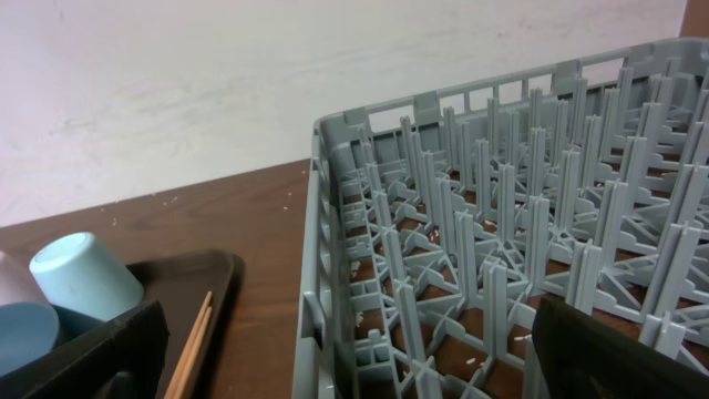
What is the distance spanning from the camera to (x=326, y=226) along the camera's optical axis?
286 mm

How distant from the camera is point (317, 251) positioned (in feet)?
0.76

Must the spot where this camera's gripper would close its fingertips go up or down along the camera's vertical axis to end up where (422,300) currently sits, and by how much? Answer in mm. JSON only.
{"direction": "down", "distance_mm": 47}

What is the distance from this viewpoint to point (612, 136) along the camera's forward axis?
0.41 metres

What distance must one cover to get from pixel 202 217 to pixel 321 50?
1.001ft

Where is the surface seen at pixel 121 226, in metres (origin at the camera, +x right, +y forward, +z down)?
(-0.358, 0.555, 0.045)

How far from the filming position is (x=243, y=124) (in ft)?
1.93

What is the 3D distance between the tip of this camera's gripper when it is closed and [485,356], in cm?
18.9

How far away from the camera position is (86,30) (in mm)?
511

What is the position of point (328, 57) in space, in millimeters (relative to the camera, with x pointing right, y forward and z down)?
(-35, 544, -214)

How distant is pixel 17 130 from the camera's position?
576 mm

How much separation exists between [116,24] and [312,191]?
0.44m

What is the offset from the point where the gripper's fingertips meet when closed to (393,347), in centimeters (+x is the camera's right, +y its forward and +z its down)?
(3.1, 16.8, 7.5)

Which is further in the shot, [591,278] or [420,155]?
[420,155]

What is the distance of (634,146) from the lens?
0.31 meters

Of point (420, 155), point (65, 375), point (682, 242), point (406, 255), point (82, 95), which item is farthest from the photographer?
point (82, 95)

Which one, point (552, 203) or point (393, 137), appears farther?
point (393, 137)

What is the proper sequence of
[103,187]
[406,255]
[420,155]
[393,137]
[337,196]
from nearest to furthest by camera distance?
[406,255] → [420,155] → [337,196] → [393,137] → [103,187]

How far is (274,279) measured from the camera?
1.217 feet

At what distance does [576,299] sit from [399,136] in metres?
0.31

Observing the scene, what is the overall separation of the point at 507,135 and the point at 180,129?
0.50m

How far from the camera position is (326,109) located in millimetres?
584

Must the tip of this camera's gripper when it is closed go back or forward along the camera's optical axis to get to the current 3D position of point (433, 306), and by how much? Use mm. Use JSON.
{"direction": "forward", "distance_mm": 185}

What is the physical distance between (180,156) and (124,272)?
11.02 inches

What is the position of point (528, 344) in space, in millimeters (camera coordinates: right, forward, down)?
(116, 232, 95)

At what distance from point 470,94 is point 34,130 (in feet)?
2.25

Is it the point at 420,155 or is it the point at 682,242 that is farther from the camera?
the point at 420,155
